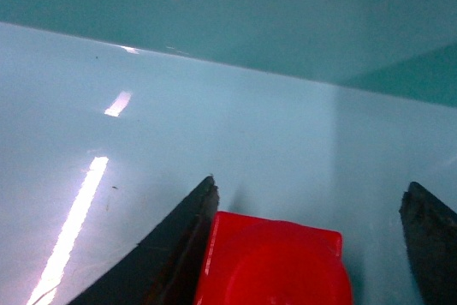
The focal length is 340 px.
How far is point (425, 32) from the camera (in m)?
0.106
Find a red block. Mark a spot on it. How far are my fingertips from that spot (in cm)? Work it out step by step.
Where the fingertips would meet: at (307, 188), depth ≈ 10.1 cm
Red block: at (273, 261), depth ≈ 7.1 cm
Forward = object depth − fingertip depth = 7.1 − 10.1 = -3.0 cm
Right of the fingertips ≈ -1.0 cm
Down from the fingertips ≈ 0.9 cm
Straight-line distance = √(forward² + right² + down²) = √((-3.0)² + (-1.0)² + 0.9²) = 3.3 cm
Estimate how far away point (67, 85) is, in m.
0.127
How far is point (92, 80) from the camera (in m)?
0.128
